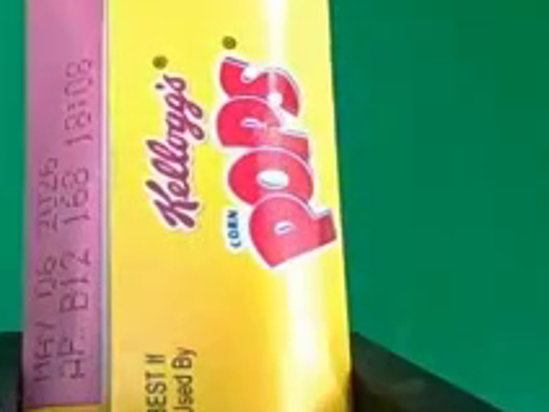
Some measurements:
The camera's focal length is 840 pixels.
- Which is closer to the camera if you compare pixel [389, 16] and pixel [301, 161]? Answer in JSON.
- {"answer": "pixel [301, 161]"}
- What's nearer the camera in this picture, pixel [37, 208] or pixel [407, 193]? Answer in JSON.
- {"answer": "pixel [37, 208]"}
- Depth estimate for pixel [81, 268], please. Report lengths in inches. Answer in JSON.
- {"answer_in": 3.7}
- What's the distance to pixel [506, 270] from the camera position in inches? Answer in JSON.
- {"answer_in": 10.9}
- What distance separates pixel [252, 408] from the camera in inches? Answer in JSON.
- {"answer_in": 3.5}
- What is the direct line distance between pixel [301, 161] and pixel [389, 16] in inches? Answer in JSON.
- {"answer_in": 8.7}
